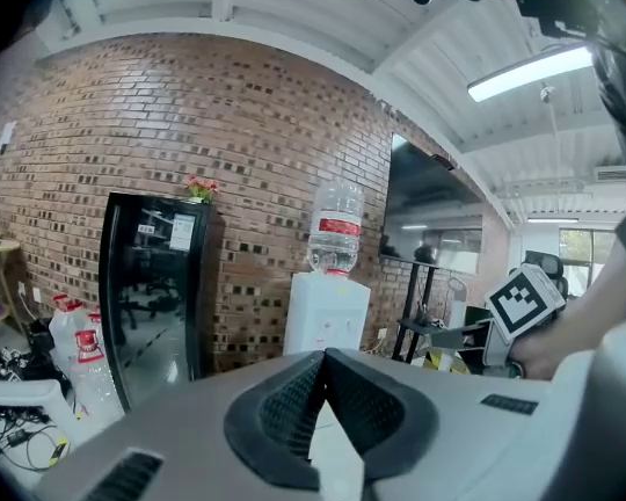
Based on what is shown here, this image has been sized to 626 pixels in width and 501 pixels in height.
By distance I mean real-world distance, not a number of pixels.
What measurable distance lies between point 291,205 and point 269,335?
0.842 meters

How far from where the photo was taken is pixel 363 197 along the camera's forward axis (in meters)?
0.877

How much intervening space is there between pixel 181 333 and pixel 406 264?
5.428 feet

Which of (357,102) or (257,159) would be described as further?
(357,102)

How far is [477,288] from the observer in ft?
7.484

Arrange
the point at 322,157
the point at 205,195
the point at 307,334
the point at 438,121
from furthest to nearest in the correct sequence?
the point at 438,121
the point at 322,157
the point at 205,195
the point at 307,334

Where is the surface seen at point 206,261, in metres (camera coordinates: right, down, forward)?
(-0.385, 0.037, 0.593)

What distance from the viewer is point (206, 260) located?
1.939 ft

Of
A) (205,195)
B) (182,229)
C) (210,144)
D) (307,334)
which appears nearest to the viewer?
(182,229)

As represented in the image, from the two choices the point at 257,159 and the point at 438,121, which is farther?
the point at 438,121

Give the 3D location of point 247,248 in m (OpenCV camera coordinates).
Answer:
(-0.379, -0.012, 0.995)

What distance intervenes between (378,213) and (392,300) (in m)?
0.779

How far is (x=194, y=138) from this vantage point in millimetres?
845

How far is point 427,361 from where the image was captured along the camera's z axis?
2.971ft

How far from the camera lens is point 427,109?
64.13 inches

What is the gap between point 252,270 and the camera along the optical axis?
1009 mm

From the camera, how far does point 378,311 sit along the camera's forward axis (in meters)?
1.386

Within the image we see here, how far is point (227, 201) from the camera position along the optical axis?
0.943m

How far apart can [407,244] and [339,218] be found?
1.487ft

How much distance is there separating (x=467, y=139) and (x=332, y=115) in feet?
7.781

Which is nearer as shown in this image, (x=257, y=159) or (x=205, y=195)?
(x=205, y=195)

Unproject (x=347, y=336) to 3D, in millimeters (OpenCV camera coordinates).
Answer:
(158, 410, 767)

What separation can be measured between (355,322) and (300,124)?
1277 mm
